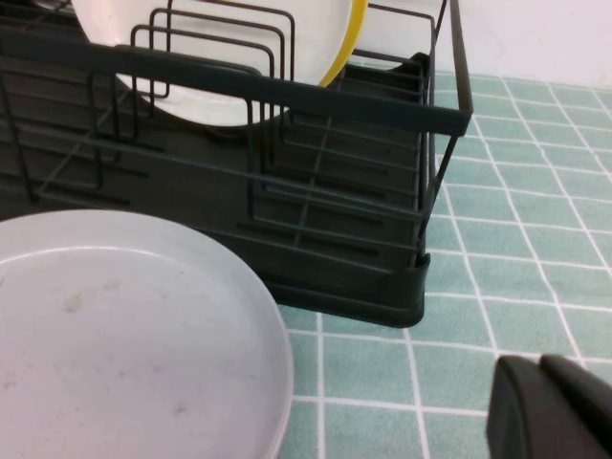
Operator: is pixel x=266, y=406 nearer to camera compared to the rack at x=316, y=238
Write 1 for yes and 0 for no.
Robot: 1
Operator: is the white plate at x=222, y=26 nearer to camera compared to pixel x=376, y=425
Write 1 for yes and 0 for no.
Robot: 0
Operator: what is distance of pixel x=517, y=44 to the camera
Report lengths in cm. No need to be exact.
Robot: 55
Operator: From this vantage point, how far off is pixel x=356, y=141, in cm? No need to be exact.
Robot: 44
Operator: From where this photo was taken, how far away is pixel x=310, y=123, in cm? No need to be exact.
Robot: 45
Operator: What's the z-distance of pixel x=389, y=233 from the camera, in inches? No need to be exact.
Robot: 14
